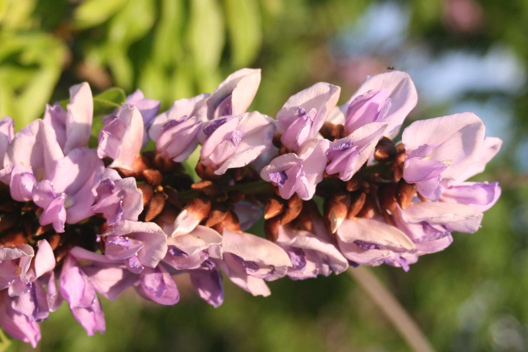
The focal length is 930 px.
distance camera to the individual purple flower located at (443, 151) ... 0.205 m
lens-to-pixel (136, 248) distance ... 0.196 m
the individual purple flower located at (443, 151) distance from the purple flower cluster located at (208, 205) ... 0.053 m
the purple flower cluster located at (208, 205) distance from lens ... 0.201 m
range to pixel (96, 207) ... 0.199 m
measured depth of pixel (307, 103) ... 0.204 m
